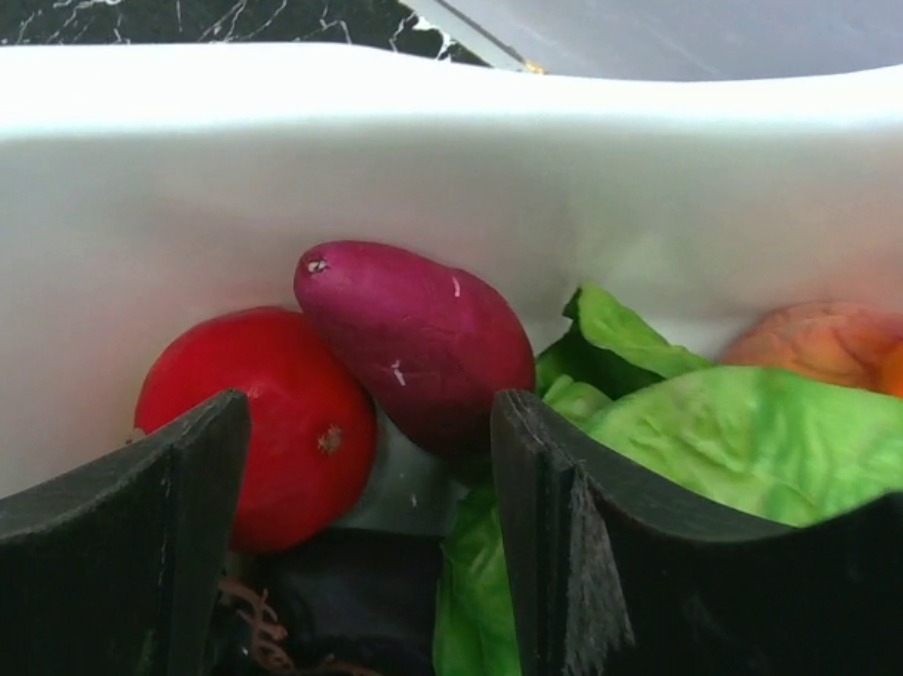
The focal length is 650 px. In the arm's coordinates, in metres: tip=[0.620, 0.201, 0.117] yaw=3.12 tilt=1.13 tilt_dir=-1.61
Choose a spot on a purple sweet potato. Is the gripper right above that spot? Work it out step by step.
Purple sweet potato: at (418, 326)
Spot straight below the gripper: (368, 416)
Offset right in the image ≈ 0.012 m
Offset up in the image ≈ 0.017 m
Image right, in the arm's axes = (cos(yaw), sin(yaw)) = (cos(3.12), sin(3.12)) = (-1.000, 0.022)
Image up, in the arm's axes = (-sin(yaw), cos(yaw)) = (-0.022, -1.000)
Move = offset right × image right + offset up × image up = 0.012 × (-1.000, 0.022) + 0.017 × (-0.022, -1.000) = (-0.012, -0.017) m
Target = tip + move = (0.620, 0.201) + (-0.012, -0.017) = (0.608, 0.184) m
Length of the move = √((-0.012)² + (-0.017)²) = 0.021 m
Lined up (within 0.02 m)? 0.021 ≥ 0.02, so no
